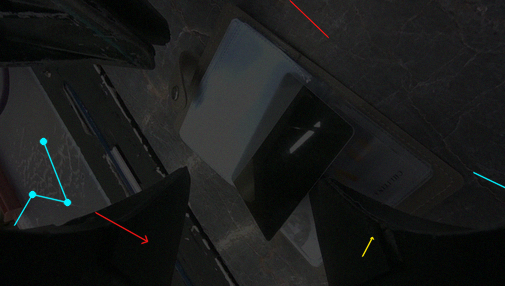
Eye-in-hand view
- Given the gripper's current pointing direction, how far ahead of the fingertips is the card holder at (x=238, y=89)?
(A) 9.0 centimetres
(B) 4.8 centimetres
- B
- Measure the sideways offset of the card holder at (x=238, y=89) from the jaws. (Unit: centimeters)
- left: 0.6 centimetres
